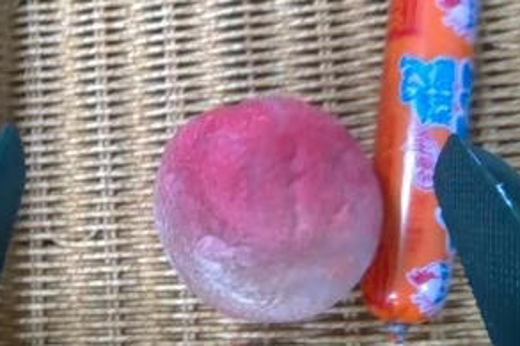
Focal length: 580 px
A box must be placed so both the sausage and the peach are to its left in the image. Which one should it sit just beside, the sausage or the peach? -> the sausage
If a spotlight sweeping sideways lit the peach first and then the sausage, which way was it moving, right or left? -> right
